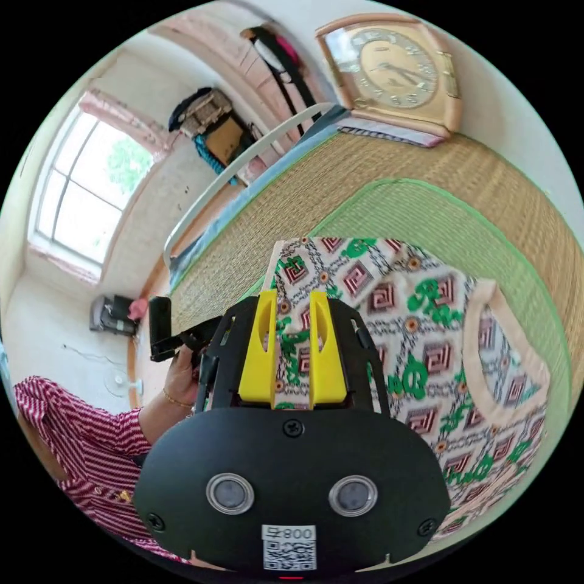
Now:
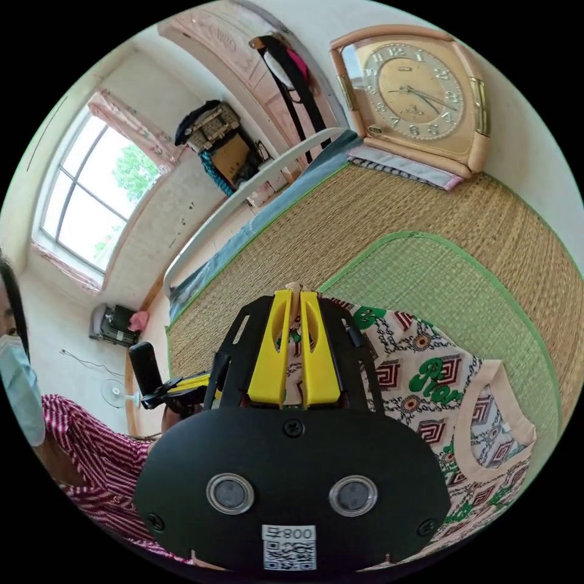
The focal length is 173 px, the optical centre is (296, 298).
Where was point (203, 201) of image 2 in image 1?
[198, 184]
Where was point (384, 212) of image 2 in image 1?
[371, 165]
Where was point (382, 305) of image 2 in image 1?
[372, 235]
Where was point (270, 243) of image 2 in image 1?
[267, 202]
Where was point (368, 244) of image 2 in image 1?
[357, 191]
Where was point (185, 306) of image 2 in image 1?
[186, 271]
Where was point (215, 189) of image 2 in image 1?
[209, 172]
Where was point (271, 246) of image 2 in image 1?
[268, 204]
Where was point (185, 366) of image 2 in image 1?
[187, 325]
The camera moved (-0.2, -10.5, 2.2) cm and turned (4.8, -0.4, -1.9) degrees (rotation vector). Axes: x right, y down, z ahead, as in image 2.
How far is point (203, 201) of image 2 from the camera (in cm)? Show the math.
Match in image 1: (198, 184)
Lens distortion: too large to triangulate
Depth by eye: about 208.6 cm
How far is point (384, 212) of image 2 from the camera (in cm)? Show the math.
Match in image 1: (371, 165)
Lens distortion: too large to triangulate
Depth by eye: about 36.5 cm
